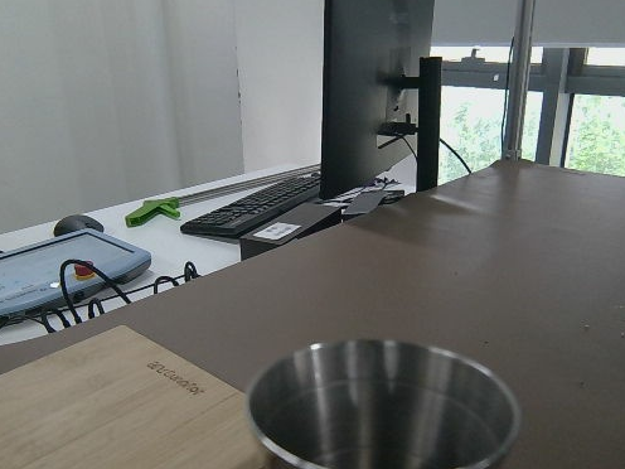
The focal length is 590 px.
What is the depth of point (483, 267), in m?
0.745
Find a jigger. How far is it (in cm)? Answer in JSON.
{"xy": [386, 438], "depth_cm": 17.2}
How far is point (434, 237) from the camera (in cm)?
85.1
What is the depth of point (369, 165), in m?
1.039
